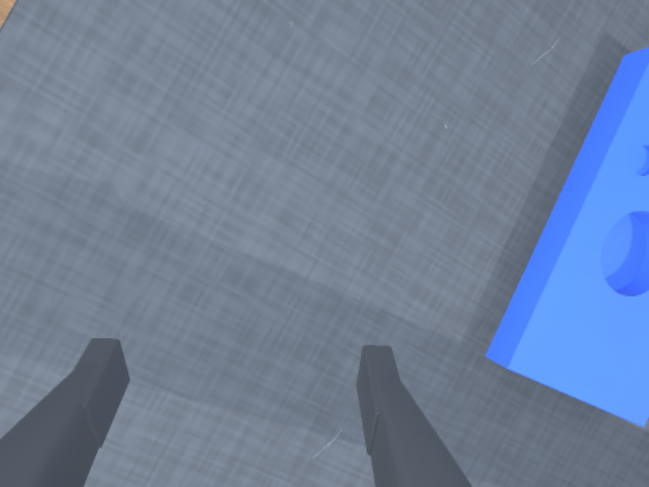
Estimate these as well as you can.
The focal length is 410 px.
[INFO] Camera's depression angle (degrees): 71
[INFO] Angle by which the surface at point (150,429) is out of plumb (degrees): 90
